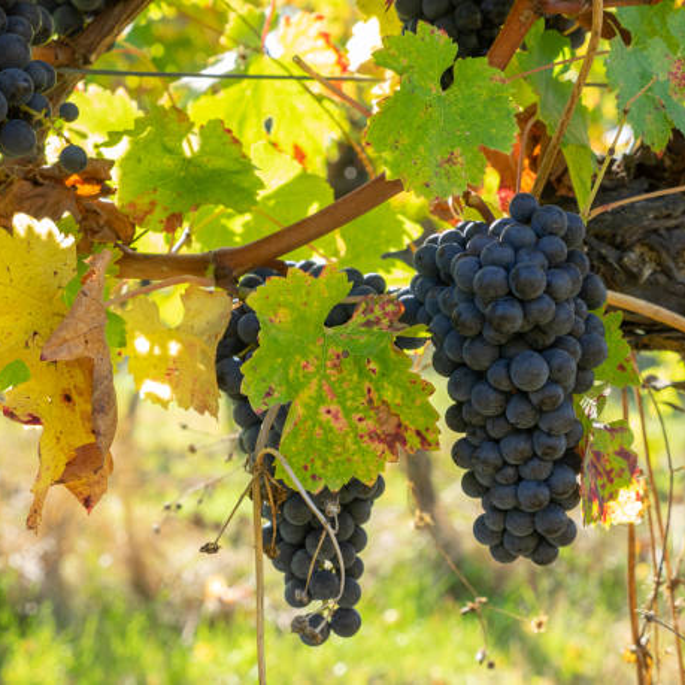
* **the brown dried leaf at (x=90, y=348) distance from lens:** 59.5 cm
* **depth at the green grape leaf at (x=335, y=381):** 62.8 cm
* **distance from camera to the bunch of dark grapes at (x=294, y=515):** 64.6 cm
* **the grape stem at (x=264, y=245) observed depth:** 70.4 cm
